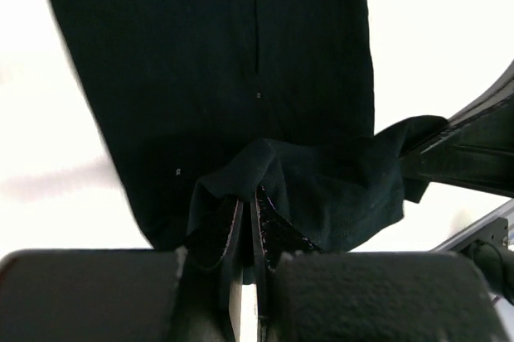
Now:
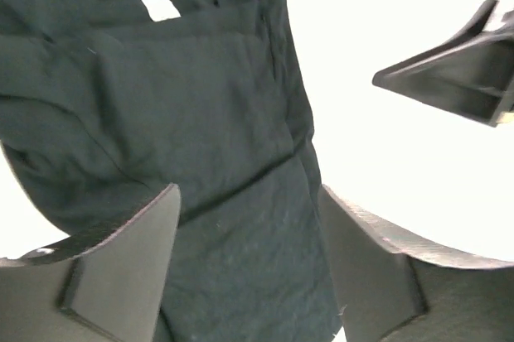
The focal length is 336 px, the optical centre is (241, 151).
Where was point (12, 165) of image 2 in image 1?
out of view
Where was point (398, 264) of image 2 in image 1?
on the gripper
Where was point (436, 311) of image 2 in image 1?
on the gripper
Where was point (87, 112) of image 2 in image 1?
out of view
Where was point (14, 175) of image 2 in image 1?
out of view
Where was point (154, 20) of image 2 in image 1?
out of view
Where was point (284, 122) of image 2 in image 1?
out of view
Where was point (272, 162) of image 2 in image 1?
out of view
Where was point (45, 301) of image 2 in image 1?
on the gripper
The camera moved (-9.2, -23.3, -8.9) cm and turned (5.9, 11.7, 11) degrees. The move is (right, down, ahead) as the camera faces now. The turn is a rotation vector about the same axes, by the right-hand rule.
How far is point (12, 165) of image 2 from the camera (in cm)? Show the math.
In image 1: out of view, so can't triangulate
Estimated depth ≈ 20.9 cm
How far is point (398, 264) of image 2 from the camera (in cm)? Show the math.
In image 1: it moves with the camera, so can't triangulate
Estimated depth ≈ 7.0 cm
